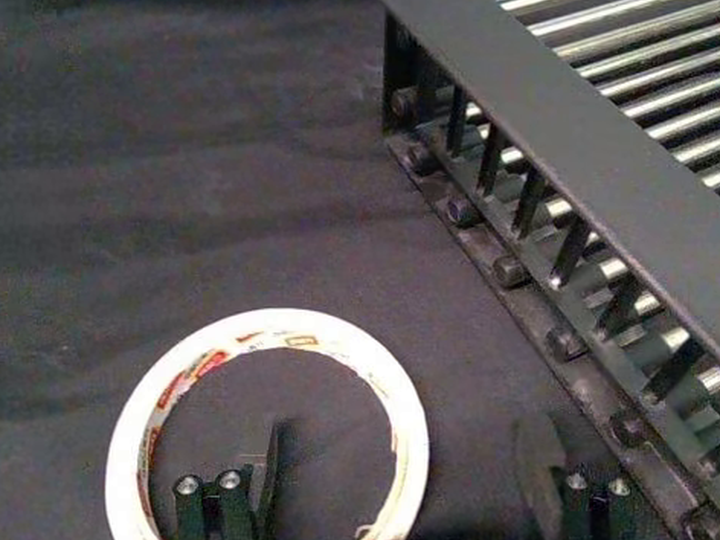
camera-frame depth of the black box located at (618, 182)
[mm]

about 133 millimeters

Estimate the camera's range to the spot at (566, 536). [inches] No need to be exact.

about 6 inches

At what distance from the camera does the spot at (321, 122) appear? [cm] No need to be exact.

about 28 centimeters

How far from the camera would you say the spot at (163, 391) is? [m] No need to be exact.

about 0.19 meters

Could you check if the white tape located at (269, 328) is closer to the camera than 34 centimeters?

yes

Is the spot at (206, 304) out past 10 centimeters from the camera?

yes

